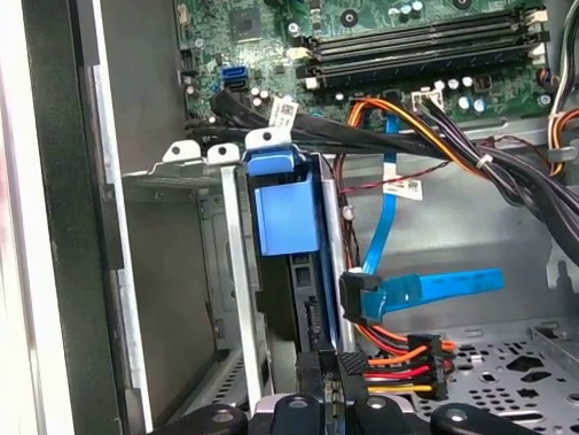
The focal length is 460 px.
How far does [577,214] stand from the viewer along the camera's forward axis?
21.8 cm

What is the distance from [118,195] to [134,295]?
38mm

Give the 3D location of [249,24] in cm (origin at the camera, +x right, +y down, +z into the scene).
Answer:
(-2.8, -13.4, 31.0)

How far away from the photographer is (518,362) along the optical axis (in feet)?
0.89

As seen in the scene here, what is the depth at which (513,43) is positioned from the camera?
0.918ft

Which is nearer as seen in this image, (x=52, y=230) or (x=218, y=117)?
(x=52, y=230)

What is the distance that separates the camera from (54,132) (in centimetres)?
16.4

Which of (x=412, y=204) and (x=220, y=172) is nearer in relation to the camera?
(x=220, y=172)

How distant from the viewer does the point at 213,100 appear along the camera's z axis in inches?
10.78

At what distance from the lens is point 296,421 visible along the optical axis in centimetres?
10.5

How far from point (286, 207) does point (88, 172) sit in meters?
0.07

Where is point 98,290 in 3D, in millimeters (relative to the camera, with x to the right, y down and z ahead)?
(-69, 26, 166)

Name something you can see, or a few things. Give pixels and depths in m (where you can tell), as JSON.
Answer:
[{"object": "disk", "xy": [281, 212], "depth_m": 0.172}, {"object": "blue ribbon cable", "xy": [430, 288]}]

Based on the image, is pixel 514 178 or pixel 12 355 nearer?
pixel 514 178

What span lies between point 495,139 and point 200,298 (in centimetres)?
22.6

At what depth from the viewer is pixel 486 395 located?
0.24 m

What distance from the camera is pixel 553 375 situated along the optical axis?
248 millimetres

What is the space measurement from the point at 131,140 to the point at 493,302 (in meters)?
0.26
